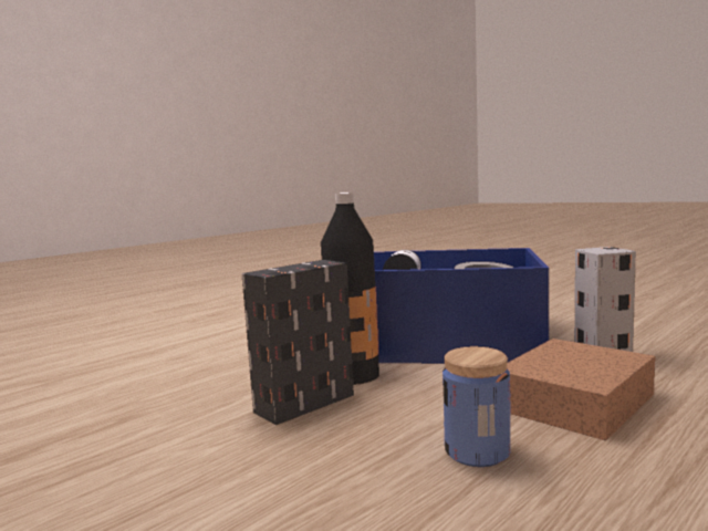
Input: Compared with the surface at (637,248), is the box seen at (605,298) closer to the camera?
[A] Yes
[B] No
Output: A
Input: Report the depth value at the surface at (113,386).
[A] 0.967 m
[B] 1.383 m
Output: A
Input: Looking at this photo, what's the depth of the bottle seen at (358,257)?
[A] 0.890 m
[B] 0.472 m
Output: A
Input: How far is the surface at (529,318) from me, looking through this camera?
[A] 0.957 m
[B] 2.669 m
[C] 1.598 m
Output: A
Input: Guess how far the surface at (550,274) is from the lens.
[A] 1.774 m
[B] 1.076 m
Output: A
Input: Estimate how far the bottle seen at (358,257) lies from the box seen at (605,298) in the physical scene.
[A] 0.409 m
[B] 0.809 m
Output: A
